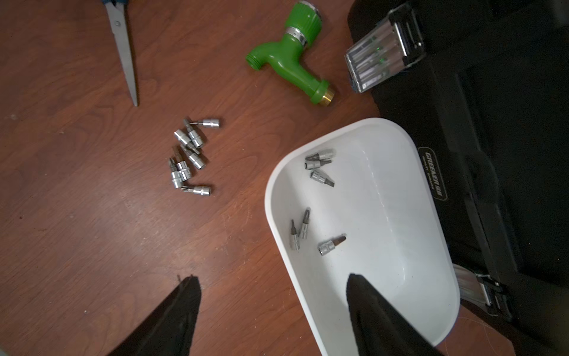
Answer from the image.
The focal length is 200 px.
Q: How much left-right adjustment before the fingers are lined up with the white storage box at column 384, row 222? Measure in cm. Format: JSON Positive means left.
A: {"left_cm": -14.5}
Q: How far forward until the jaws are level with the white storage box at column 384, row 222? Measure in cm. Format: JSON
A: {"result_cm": 15.2}
